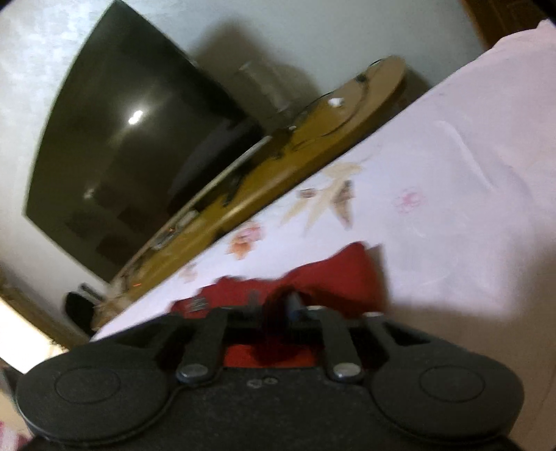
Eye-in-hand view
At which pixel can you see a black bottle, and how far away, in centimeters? There isn't a black bottle in this view.
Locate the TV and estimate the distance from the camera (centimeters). (139, 156), 74 cm
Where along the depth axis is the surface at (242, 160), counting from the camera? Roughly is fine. 77 cm.
